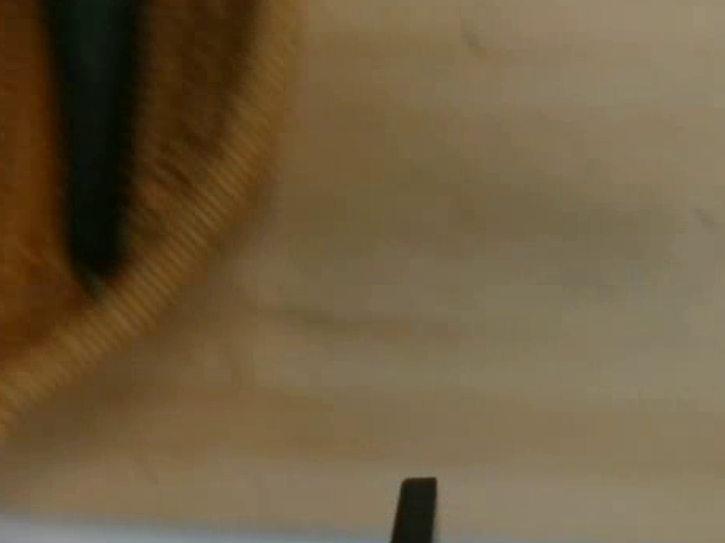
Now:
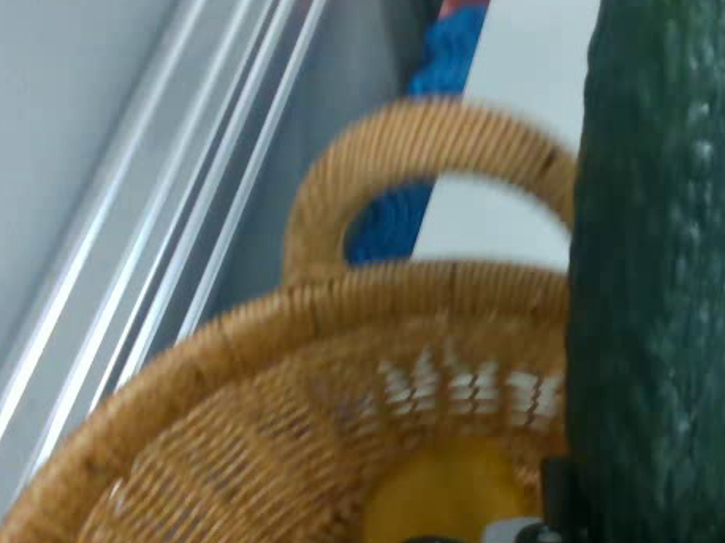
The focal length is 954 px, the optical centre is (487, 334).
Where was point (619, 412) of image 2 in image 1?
out of view
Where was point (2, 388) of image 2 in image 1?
out of view
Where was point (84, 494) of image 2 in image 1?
out of view
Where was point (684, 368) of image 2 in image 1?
out of view
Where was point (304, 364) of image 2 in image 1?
out of view
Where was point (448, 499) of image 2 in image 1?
out of view
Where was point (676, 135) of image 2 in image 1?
out of view
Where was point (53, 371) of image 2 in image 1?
out of view
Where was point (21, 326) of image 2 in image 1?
out of view
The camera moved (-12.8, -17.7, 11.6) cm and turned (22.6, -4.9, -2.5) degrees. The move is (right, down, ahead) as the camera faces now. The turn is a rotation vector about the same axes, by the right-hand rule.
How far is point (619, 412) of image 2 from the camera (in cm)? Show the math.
In image 1: out of view, so can't triangulate
Depth by eye ≈ 14.4 cm
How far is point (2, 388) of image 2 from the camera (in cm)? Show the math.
In image 1: out of view, so can't triangulate
Depth by eye ≈ 44.4 cm
